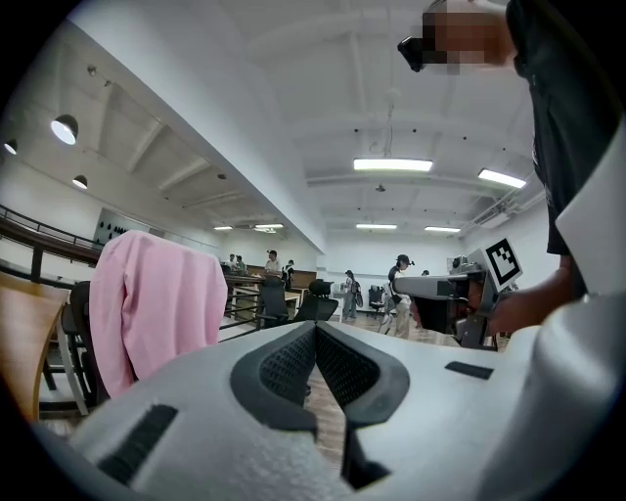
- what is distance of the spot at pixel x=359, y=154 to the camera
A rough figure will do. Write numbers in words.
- Two hundred seventy-seven centimetres
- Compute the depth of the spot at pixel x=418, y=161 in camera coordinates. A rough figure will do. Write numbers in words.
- One hundred seventy-one centimetres
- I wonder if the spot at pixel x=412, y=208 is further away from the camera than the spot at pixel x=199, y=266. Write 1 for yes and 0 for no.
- 1
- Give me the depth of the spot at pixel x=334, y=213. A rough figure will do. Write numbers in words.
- Five hundred twenty-three centimetres
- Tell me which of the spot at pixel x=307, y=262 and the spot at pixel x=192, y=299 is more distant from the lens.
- The spot at pixel x=307, y=262
